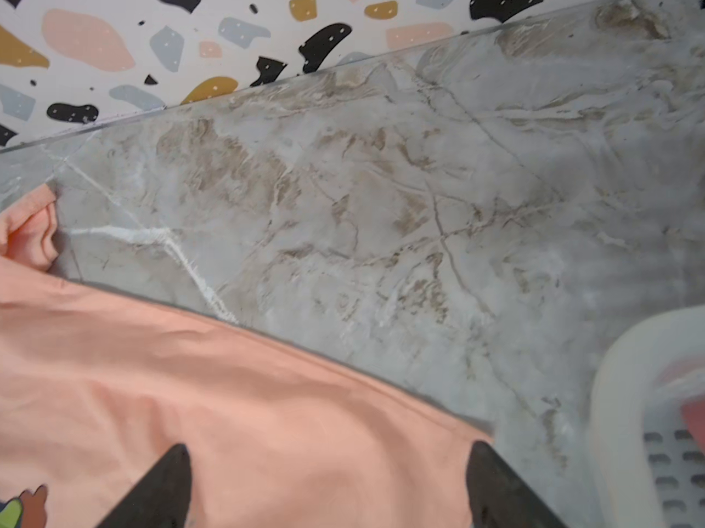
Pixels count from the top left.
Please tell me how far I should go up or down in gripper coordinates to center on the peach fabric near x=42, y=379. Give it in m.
It's 0.118 m down in the gripper's frame.
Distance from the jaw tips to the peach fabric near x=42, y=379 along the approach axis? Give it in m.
0.147 m in the pointing direction.
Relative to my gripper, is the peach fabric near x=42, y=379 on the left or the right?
Left.
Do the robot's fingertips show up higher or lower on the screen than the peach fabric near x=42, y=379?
In the image, the robot's fingertips appear lower than the peach fabric near x=42, y=379.
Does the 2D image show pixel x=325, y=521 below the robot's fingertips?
Yes.
